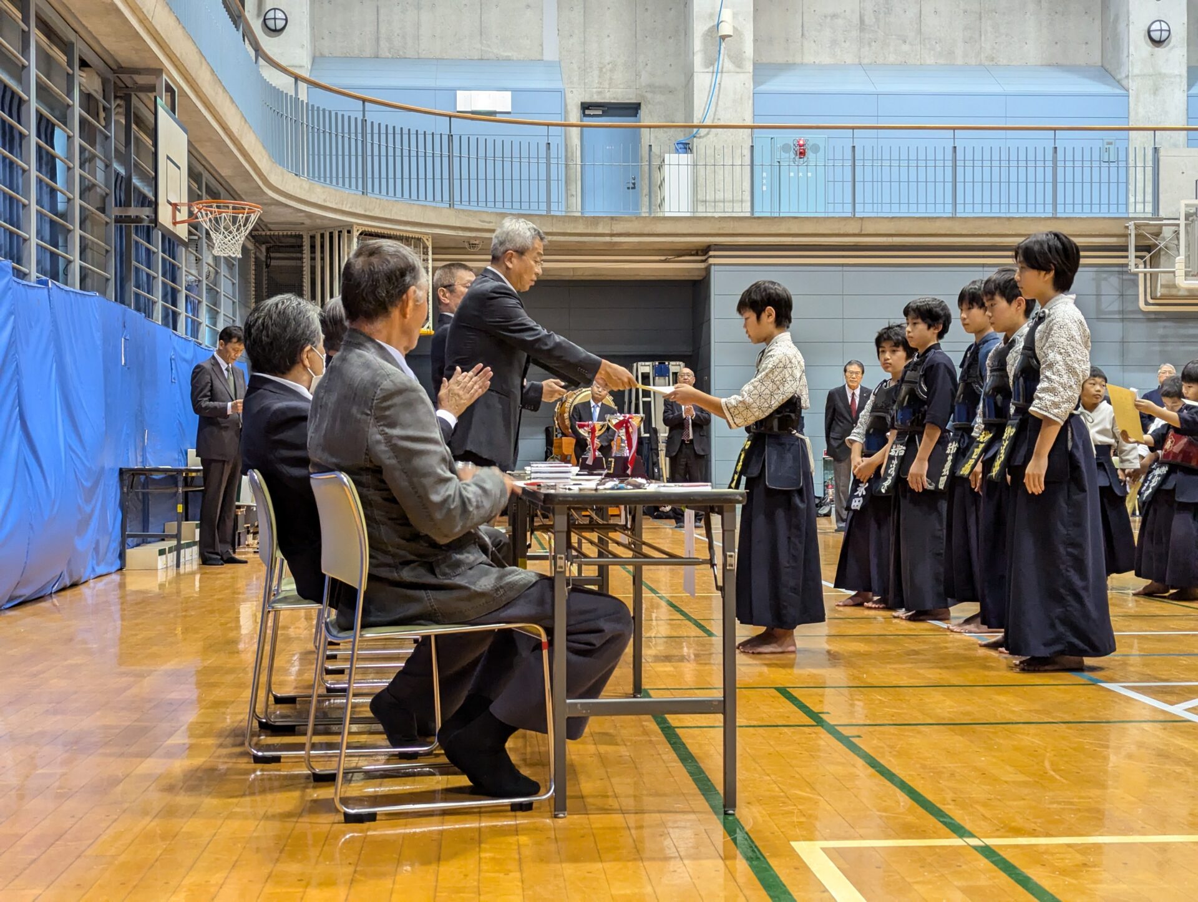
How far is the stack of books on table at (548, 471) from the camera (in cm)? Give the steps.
Edge pixels: (525, 470), (577, 471)
Real size ≈ 14.8 cm
Size in pixels = √((577 − 525)² + (471 − 470)²) = 52 px
Focal length ≈ 1180 px
Depth = focal length × real size ÷ size in pixels = 1180 × 14.8 ÷ 52 = 335.8 cm
